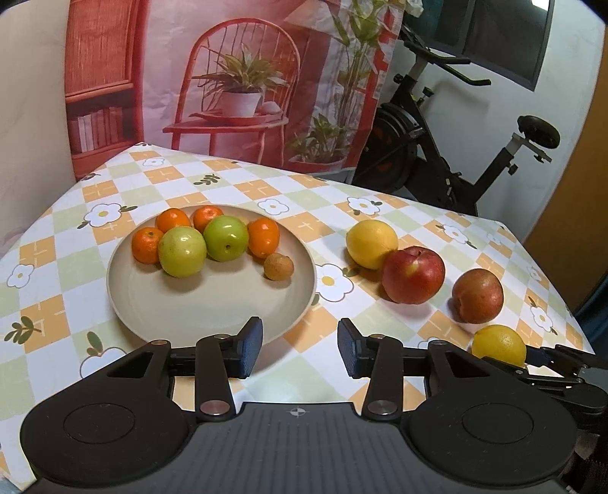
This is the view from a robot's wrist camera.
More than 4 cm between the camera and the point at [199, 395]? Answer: yes
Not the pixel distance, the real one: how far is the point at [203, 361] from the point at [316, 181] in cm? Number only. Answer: 44.7
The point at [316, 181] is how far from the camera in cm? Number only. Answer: 49.3
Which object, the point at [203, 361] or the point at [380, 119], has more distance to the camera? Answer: point at [380, 119]
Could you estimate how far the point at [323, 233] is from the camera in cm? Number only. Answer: 36.8
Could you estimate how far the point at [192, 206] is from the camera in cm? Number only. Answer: 30.7
